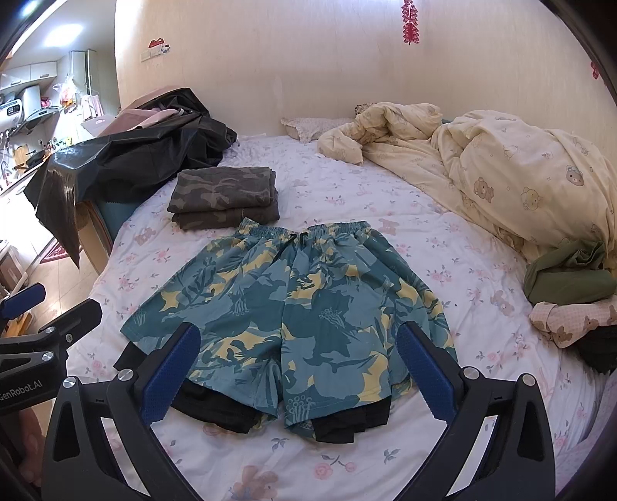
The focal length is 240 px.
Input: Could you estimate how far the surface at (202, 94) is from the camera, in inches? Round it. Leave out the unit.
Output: 48
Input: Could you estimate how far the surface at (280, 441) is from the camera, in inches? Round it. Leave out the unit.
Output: 8
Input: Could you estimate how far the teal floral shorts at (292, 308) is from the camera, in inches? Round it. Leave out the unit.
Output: 13
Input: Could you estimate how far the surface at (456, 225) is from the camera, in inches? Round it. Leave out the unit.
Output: 21
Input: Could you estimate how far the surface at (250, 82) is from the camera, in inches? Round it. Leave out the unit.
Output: 49
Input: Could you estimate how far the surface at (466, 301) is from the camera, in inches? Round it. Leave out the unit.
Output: 13
